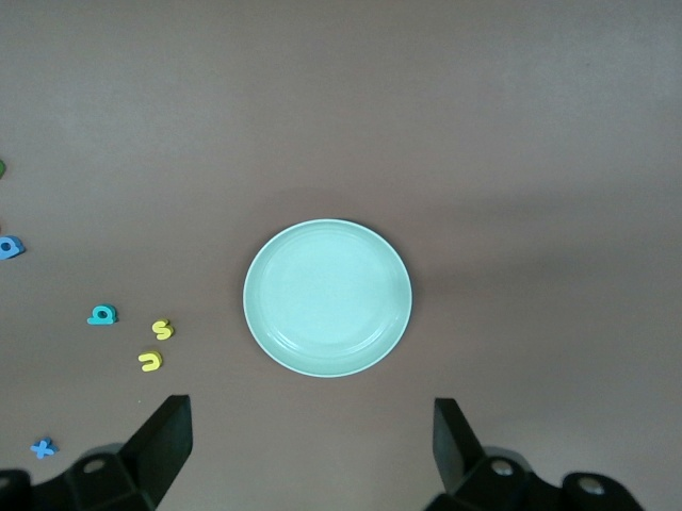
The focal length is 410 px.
What's the approach-axis offset to the empty green plate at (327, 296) from the fingertips? 342 mm.
does the gripper's pointing line pass within 15 mm of the empty green plate
(Y/N) N.
